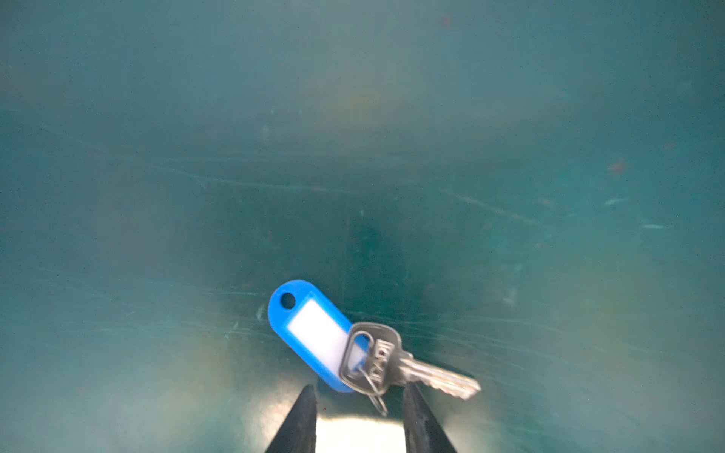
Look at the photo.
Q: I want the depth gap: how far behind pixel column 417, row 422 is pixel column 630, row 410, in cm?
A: 2.3
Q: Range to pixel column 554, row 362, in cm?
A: 9.7
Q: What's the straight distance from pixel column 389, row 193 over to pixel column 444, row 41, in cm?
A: 5.5
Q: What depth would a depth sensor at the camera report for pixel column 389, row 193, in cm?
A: 9.7
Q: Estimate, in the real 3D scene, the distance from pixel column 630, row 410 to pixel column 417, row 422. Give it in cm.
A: 9.0
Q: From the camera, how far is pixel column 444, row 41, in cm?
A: 9.3
